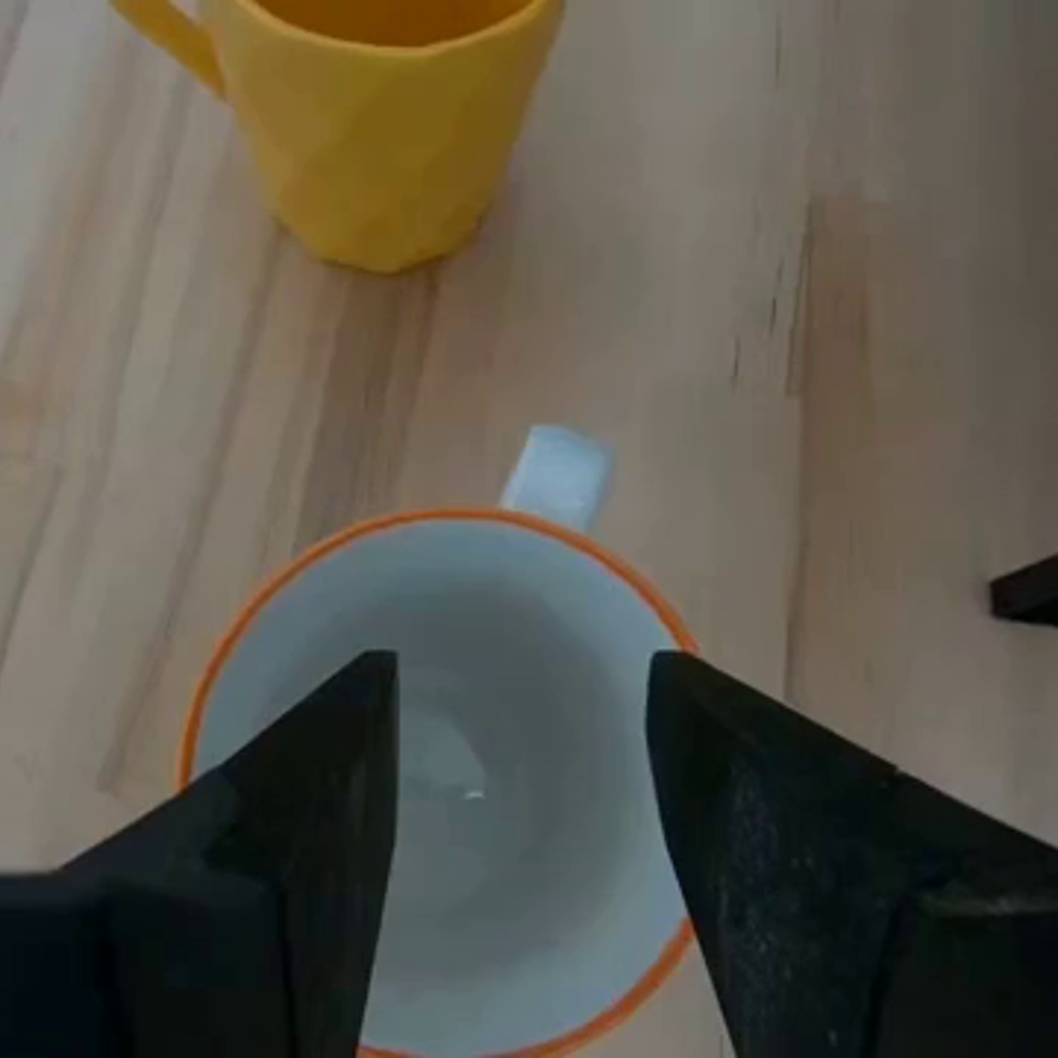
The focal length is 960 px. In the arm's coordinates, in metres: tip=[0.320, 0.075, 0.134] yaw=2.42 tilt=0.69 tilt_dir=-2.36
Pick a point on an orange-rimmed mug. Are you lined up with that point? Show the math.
Orange-rimmed mug: pixel (536, 915)
Where the gripper would land, going straight down: (466, 803)
Gap right in the image ≈ 0.006 m
Gap up in the image ≈ -0.024 m
Image right, in the arm's axes = (cos(yaw), sin(yaw)) = (cos(2.42), sin(2.42)) = (-0.751, 0.661)
Image up, in the arm's axes = (-sin(yaw), cos(yaw)) = (-0.661, -0.751)
Move = gap right * image right + gap up * image up = 0.006 * (-0.751, 0.661) + (-0.024) * (-0.661, -0.751) = (0.011, 0.022) m
Goal = tip + move = (0.320, 0.075) + (0.011, 0.022) = (0.331, 0.097) m
Length of the move = sqrt(0.011^2 + 0.022^2) = 0.025 m
Lined up (within 0.02 m)? 0.025 >= 0.02, so no
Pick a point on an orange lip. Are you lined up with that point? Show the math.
Orange lip: pixel (477, 515)
Where the gripper would land, going straight down: (466, 803)
Gap right in the image ≈ -0.005 m
Gap up in the image ≈ 0.037 m
Image right, in the arm's axes = (cos(yaw), sin(yaw)) = (cos(2.42), sin(2.42)) = (-0.751, 0.661)
Image up, in the arm's axes = (-sin(yaw), cos(yaw)) = (-0.661, -0.751)
Move = gap right * image right + gap up * image up = -0.005 * (-0.751, 0.661) + 0.037 * (-0.661, -0.751) = (-0.021, -0.031) m
Goal = tip + move = (0.320, 0.075) + (-0.021, -0.031) = (0.299, 0.044) m
Length of the move = sqrt((-0.021)^2 + (-0.031)^2) = 0.037 m
Lined up (within 0.02 m)? 0.037 >= 0.02, so no
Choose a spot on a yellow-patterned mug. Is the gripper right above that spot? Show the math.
Yellow-patterned mug: pixel (377, 86)
Where the gripper would land, going straight down: (466, 803)
Gap right in the image ≈ -0.024 m
Gap up in the image ≈ 0.138 m
Image right, in the arm's axes = (cos(yaw), sin(yaw)) = (cos(2.42), sin(2.42)) = (-0.751, 0.661)
Image up, in the arm's axes = (-sin(yaw), cos(yaw)) = (-0.661, -0.751)
Move = gap right * image right + gap up * image up = -0.024 * (-0.751, 0.661) + 0.138 * (-0.661, -0.751) = (-0.073, -0.120) m
Goal = tip + move = (0.320, 0.075) + (-0.073, -0.120) = (0.247, -0.045) m
Length of the move = sqrt((-0.073)^2 + (-0.120)^2) = 0.140 m
Lined up (within 0.02 m)? 0.140 >= 0.02, so no
